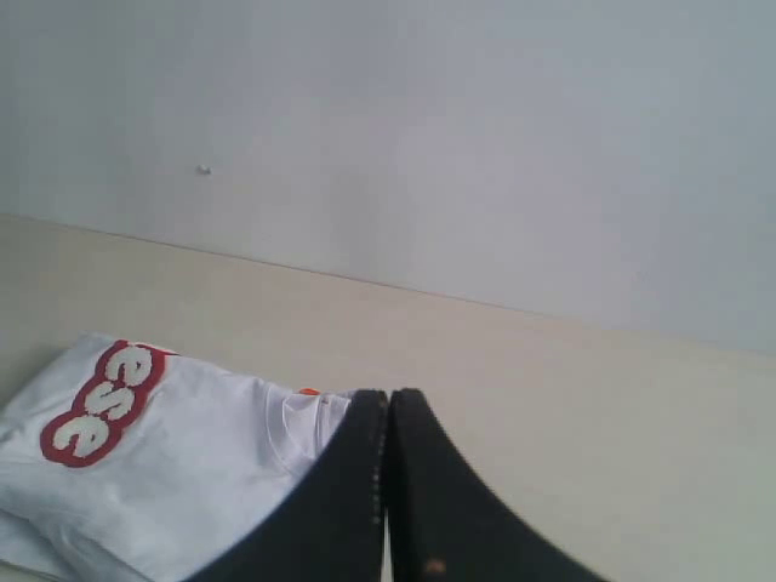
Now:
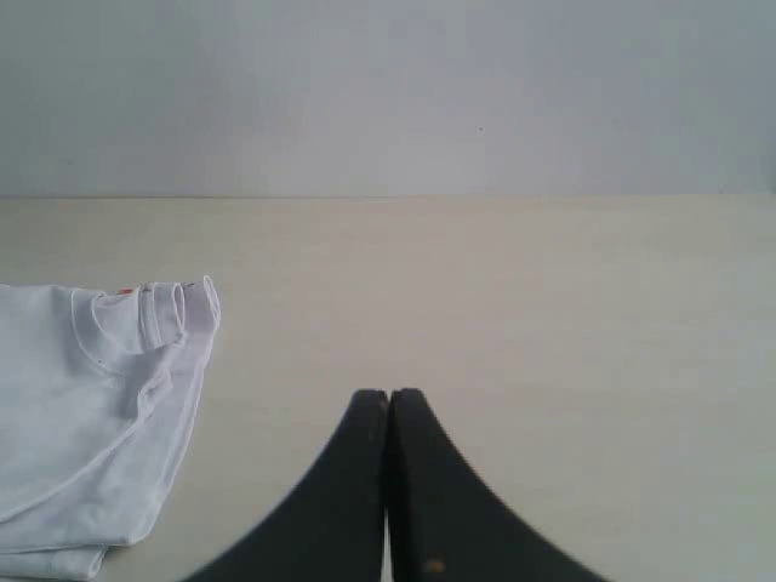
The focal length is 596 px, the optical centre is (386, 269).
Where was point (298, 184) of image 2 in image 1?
[456, 299]
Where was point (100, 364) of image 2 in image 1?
[282, 461]
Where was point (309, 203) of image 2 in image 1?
[463, 317]
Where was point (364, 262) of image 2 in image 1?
[504, 400]
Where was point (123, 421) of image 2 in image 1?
hidden
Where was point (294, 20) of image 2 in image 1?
[482, 176]
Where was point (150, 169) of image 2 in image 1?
[336, 263]
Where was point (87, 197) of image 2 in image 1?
[281, 273]
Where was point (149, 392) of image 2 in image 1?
hidden
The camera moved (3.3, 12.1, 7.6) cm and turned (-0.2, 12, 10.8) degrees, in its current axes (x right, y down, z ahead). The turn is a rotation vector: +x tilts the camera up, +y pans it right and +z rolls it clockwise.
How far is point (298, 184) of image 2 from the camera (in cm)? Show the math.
In image 1: (456, 299)
Lens distortion: small
Corrected for the turn = (456, 299) rotated by (0.2, -12, -10.8) degrees = (336, 295)
Shift in y = 295 - 184 = 111 px
Pixels from centre = 295 - 269 = 26 px
Depth = (focal length · move down - pixels from centre · move ahead) / shift = (596 · 12.1 - 26 · 7.6) / 111 = (7211.6 - 197.6) / 111 = 7014 / 111 = 63.2 cm
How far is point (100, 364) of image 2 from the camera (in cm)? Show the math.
In image 1: (282, 461)
Lens distortion: small
Corrected for the turn = (282, 461) rotated by (0.2, -12, -10.8) degrees = (188, 498)
Shift in y = 498 - 364 = 134 px
Pixels from centre = 498 - 269 = 229 px
Depth = (focal length · move down - pixels from centre · move ahead) / shift = (596 · 12.1 - 229 · 7.6) / 134 = (7211.6 - 1740.4) / 134 = 5471.2 / 134 = 40.8 cm
